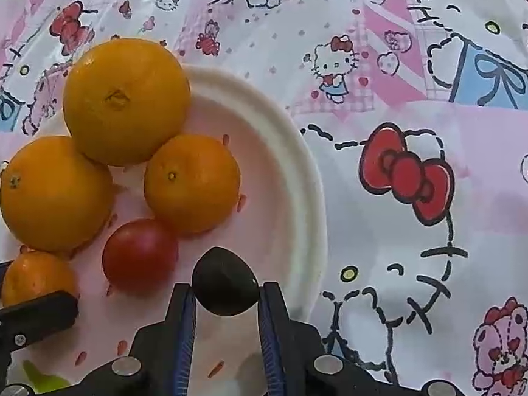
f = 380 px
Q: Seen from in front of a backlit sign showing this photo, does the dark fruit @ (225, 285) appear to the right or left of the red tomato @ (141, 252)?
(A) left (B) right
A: (B)
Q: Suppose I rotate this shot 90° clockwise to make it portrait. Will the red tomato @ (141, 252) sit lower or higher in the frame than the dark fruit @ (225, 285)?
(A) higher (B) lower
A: (A)
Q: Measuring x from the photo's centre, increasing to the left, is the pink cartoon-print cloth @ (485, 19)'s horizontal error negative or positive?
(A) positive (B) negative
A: (B)
